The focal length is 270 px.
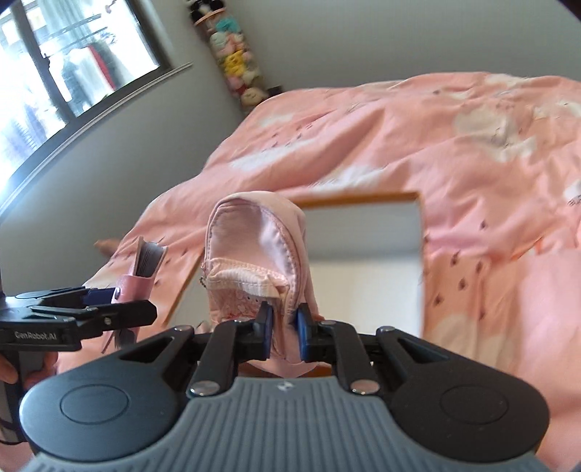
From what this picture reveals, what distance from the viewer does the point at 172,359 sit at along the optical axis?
66 millimetres

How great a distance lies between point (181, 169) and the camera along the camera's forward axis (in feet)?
5.383

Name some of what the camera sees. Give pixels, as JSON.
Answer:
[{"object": "pale pink zippered fabric pouch", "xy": [254, 254]}]

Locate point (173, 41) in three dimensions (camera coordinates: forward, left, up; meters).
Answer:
(1.385, 0.785, 1.412)

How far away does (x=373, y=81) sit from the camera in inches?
64.74

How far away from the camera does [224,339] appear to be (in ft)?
0.261

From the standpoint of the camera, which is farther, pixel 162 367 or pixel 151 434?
pixel 162 367

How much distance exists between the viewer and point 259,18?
58.66 inches

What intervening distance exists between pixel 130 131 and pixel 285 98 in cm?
94.5

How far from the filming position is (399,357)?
6.7 cm

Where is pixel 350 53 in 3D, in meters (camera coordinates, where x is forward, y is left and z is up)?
(1.535, -0.453, 1.341)

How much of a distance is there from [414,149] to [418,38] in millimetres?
1552

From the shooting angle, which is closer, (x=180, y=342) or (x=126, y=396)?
(x=126, y=396)

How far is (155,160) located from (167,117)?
30.5cm

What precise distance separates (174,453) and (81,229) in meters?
1.485

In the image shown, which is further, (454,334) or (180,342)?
(454,334)

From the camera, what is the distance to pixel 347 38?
1.443m

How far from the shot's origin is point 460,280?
0.294m
